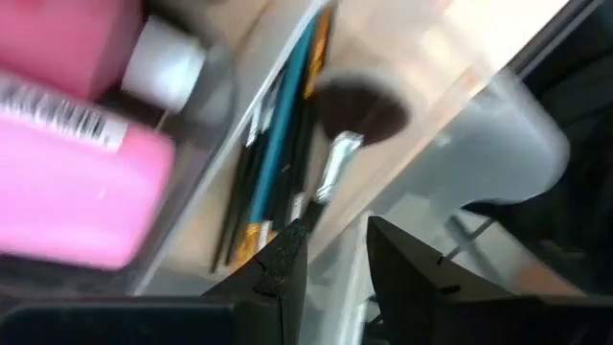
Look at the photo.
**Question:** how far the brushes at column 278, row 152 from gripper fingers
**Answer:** Approx. 7.6 cm

